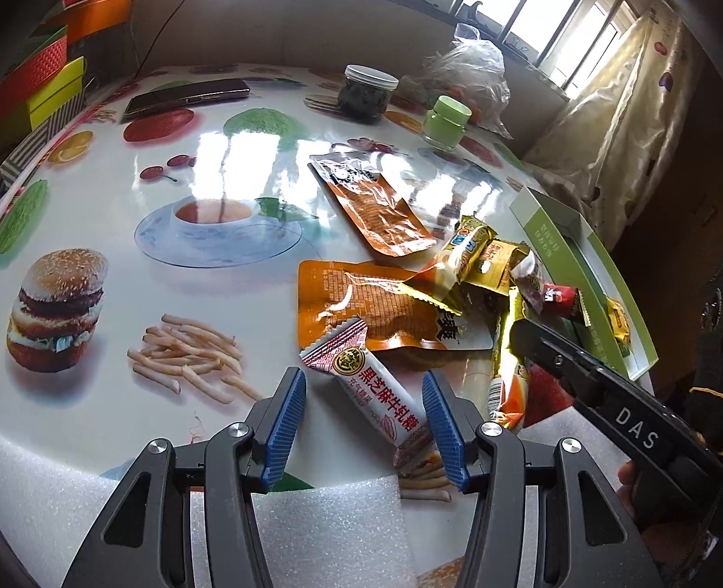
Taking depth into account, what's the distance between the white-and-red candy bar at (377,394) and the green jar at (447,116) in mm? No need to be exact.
337 mm

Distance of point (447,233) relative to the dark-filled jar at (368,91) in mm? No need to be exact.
221 mm

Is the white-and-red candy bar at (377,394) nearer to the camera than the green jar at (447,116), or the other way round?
The white-and-red candy bar

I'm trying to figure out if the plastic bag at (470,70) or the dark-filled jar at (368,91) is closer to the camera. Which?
The dark-filled jar

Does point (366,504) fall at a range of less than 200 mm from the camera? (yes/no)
Yes

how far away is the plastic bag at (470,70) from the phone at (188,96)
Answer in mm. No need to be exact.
457 mm

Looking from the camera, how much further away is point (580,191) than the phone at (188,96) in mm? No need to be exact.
340 mm

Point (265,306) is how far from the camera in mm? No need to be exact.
139 mm

